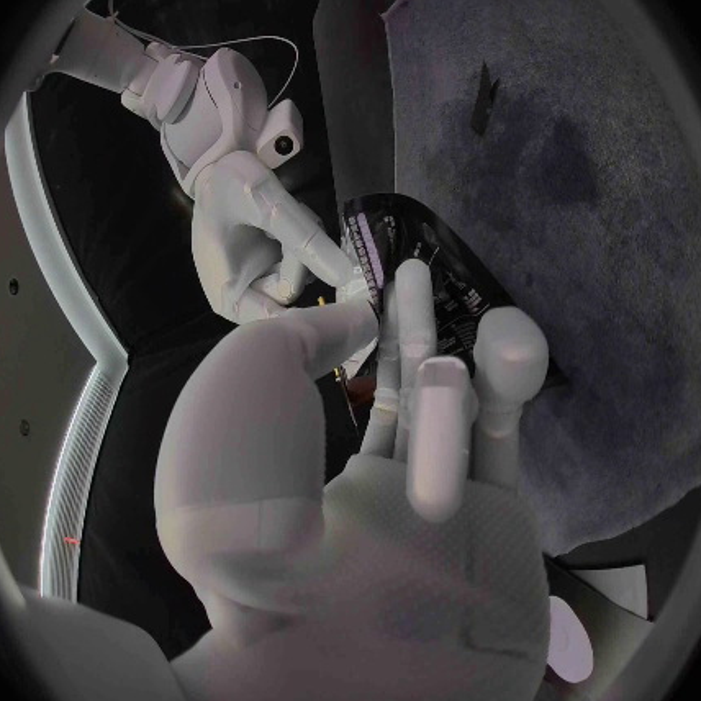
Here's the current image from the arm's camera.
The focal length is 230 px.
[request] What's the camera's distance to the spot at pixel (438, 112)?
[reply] 4.9 inches or so.
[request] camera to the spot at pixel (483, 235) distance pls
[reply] The depth is 5.1 inches.
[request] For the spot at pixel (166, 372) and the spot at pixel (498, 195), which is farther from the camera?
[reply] The spot at pixel (166, 372) is further away.
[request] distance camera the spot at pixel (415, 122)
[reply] 6.1 inches, roughly.
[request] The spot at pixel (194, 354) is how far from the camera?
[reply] 39.8 inches.
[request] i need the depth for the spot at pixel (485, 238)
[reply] Depth: 5.1 inches.
